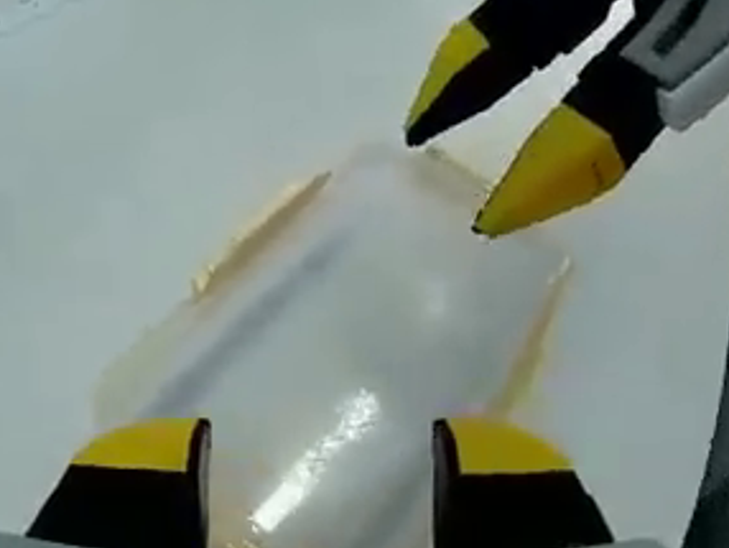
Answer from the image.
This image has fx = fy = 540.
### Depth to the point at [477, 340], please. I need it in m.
0.267 m

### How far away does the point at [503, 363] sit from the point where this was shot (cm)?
26.3 cm

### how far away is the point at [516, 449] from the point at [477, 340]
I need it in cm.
17.1 cm

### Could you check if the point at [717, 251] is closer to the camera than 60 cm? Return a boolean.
true

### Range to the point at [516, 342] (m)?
0.271 m

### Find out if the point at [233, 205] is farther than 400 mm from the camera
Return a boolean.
false

